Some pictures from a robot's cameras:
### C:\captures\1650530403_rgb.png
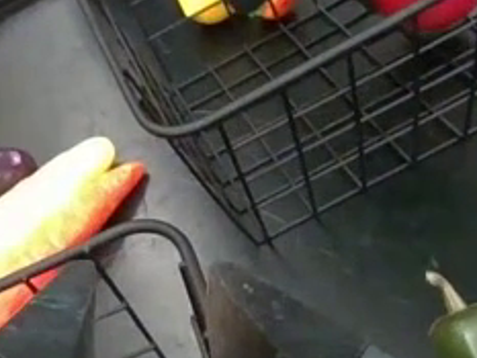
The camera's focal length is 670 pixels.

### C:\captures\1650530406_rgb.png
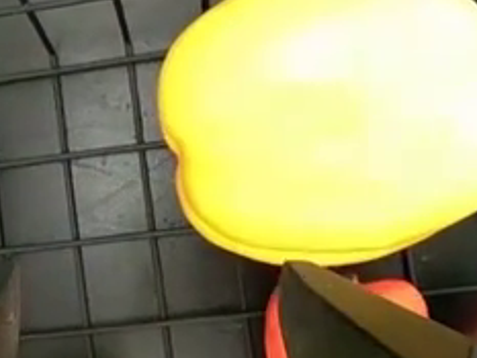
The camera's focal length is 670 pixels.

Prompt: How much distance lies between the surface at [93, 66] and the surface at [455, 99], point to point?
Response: 0.115 m

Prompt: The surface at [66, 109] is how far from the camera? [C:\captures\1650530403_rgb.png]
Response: 0.498 m

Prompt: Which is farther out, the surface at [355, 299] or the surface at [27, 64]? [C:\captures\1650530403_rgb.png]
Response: the surface at [27, 64]

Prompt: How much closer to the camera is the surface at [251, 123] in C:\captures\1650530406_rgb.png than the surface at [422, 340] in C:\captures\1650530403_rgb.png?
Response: 0.165 m

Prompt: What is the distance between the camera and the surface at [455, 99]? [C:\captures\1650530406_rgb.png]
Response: 0.149 m

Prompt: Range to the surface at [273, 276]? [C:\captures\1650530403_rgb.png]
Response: 0.352 m

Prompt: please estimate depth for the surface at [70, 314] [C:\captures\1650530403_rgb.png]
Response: 0.081 m

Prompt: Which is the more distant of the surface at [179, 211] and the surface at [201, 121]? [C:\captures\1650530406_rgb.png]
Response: the surface at [179, 211]

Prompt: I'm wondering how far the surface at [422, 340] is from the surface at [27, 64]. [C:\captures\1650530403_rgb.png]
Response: 0.397 m

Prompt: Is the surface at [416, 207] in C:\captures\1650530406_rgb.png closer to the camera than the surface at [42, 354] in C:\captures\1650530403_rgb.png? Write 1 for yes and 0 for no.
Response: 0

